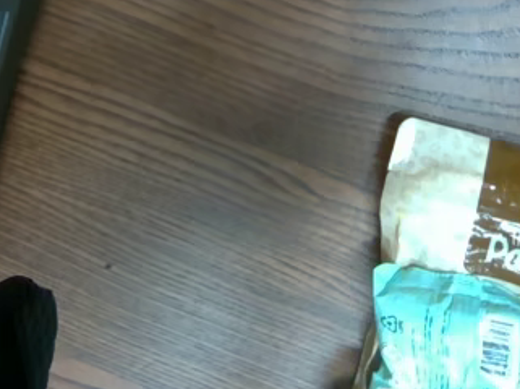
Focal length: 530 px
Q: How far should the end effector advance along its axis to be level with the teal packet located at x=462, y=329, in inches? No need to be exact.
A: 4
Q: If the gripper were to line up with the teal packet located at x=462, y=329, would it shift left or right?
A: right
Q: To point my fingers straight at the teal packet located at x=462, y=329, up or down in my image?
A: down
